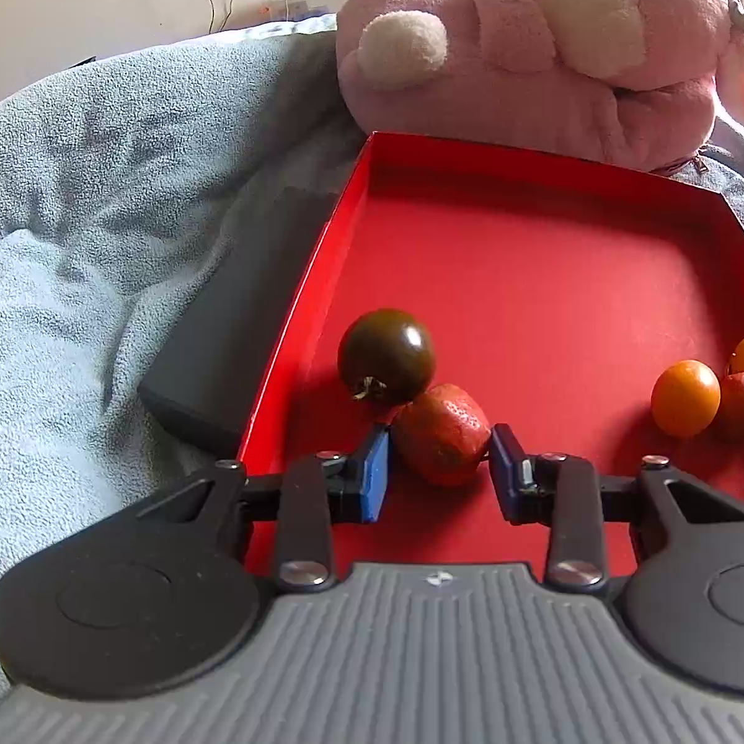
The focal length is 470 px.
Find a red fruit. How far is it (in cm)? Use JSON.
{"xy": [441, 434], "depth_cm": 13.8}
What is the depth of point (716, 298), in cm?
24.0
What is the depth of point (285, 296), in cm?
22.1
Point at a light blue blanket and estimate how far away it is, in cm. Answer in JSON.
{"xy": [100, 194], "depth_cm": 25.9}
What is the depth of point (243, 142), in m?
0.334
